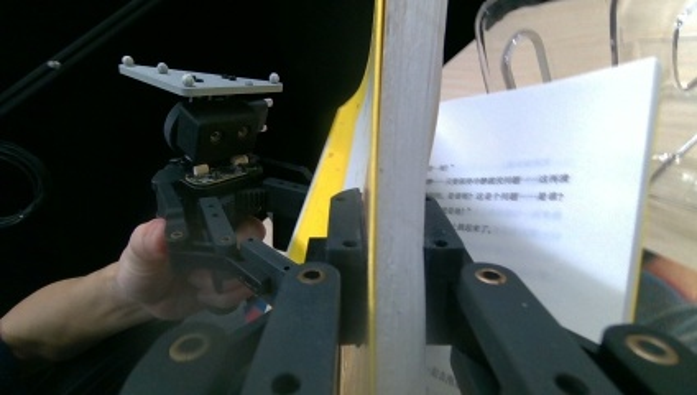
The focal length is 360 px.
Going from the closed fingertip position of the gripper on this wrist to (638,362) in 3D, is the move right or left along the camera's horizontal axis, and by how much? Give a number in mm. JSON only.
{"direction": "right", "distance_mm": 33}

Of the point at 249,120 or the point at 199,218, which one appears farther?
the point at 249,120

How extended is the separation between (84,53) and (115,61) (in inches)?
3.00

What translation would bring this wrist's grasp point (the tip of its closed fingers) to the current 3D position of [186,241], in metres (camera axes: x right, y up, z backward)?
(-0.084, -0.014, -0.053)

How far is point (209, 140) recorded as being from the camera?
0.200m

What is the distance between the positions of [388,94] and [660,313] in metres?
0.119

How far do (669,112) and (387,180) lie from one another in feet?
1.060

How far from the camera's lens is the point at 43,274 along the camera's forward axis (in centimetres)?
114.1

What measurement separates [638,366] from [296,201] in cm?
19.0

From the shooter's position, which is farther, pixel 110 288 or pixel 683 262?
pixel 110 288

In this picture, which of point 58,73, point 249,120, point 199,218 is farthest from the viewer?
point 58,73

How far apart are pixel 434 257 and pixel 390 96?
3.7 centimetres

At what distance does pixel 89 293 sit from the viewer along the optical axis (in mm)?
301

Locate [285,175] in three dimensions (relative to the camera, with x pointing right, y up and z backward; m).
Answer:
(-0.042, 0.015, -0.242)

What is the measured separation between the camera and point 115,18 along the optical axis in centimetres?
103.9

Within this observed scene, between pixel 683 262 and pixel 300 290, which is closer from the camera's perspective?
pixel 300 290

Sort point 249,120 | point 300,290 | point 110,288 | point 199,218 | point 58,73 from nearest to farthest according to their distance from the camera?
point 300,290 < point 199,218 < point 249,120 < point 110,288 < point 58,73

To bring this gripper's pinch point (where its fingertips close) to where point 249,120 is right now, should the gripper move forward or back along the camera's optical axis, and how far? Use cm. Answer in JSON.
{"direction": "forward", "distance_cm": 9.8}

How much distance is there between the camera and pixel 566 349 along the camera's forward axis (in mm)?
51

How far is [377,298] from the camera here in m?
0.075

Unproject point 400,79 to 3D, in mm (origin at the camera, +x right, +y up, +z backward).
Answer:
(12, 26, -80)

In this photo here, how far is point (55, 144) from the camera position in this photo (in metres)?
1.048

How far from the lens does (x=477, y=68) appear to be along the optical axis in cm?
51.1

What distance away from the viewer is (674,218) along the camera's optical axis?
0.222 meters

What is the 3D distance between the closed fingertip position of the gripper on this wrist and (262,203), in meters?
0.131

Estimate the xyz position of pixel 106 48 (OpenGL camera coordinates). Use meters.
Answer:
(-0.713, 0.437, -1.045)

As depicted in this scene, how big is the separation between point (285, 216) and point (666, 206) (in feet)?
0.812
